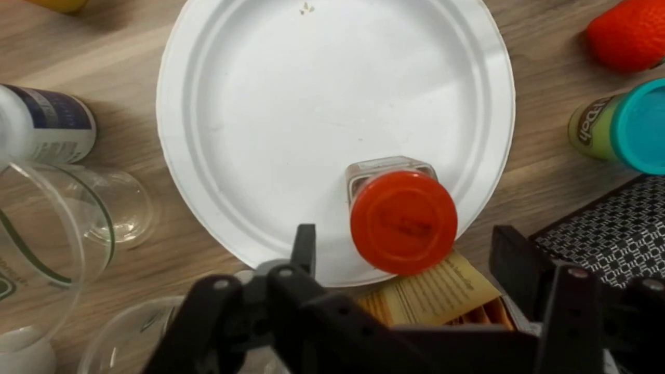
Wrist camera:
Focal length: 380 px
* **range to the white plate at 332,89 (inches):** 9.9
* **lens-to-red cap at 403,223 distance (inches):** 6.0
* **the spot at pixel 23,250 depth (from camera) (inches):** 10.6
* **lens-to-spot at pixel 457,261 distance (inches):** 9.4
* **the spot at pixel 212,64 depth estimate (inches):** 9.4
